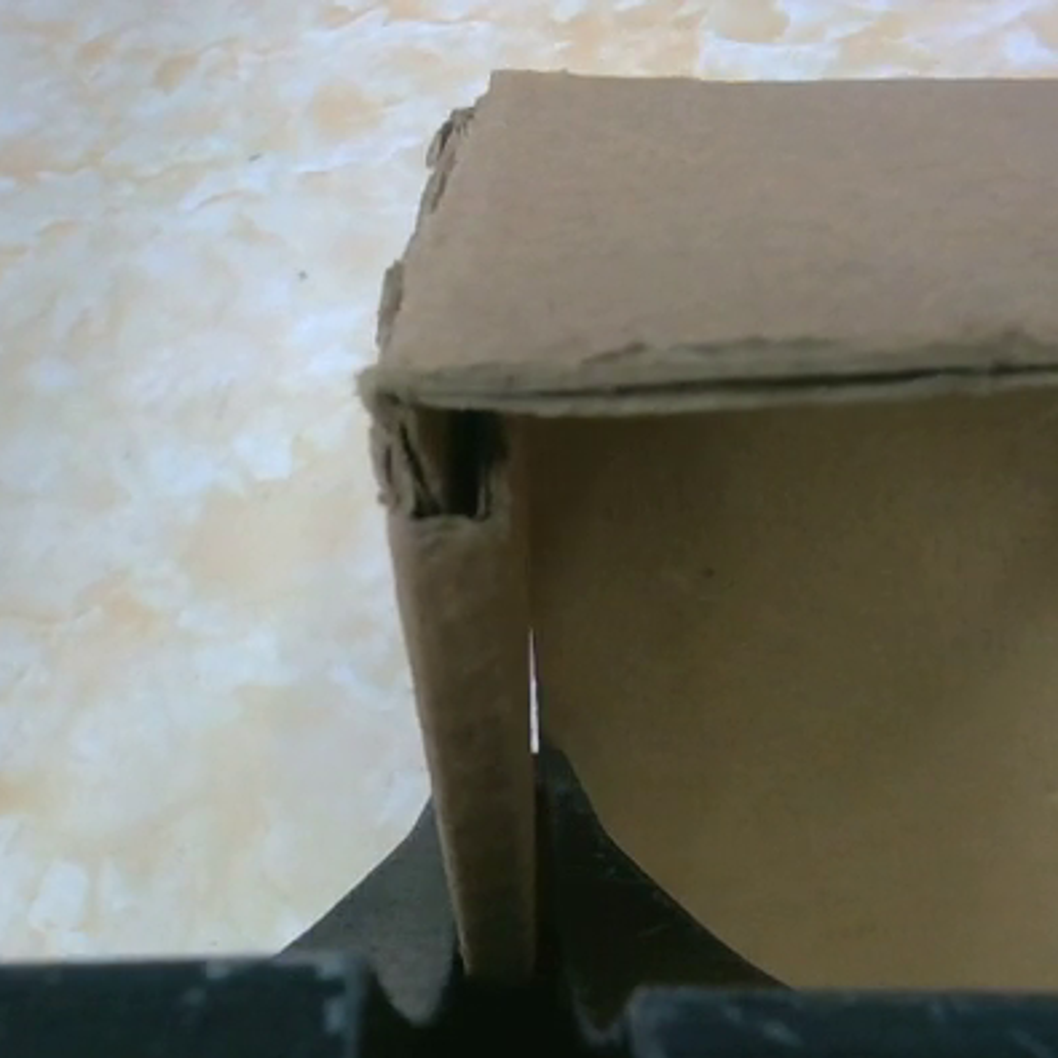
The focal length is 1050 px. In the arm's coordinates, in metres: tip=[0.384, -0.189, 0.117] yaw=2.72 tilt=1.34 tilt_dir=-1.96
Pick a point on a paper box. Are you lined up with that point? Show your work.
Paper box: pixel (938, 628)
Where the gripper would land, going straight down: (590, 924)
Offset right in the image ≈ 0.071 m
Offset up in the image ≈ 0.040 m
Image right, in the arm's axes = (cos(yaw), sin(yaw)) = (cos(2.72), sin(2.72)) = (-0.912, 0.409)
Image up, in the arm's axes = (-sin(yaw), cos(yaw)) = (-0.409, -0.912)
Move = offset right × image right + offset up × image up = 0.071 × (-0.912, 0.409) + 0.040 × (-0.409, -0.912) = (-0.081, -0.007) m
New position = tip + move = (0.384, -0.189) + (-0.081, -0.007) = (0.303, -0.196) m
Distance to move = √((-0.081)² + (-0.007)²) = 0.081 m
Lined up (within 0.02 m)? 0.081 ≥ 0.02, so no
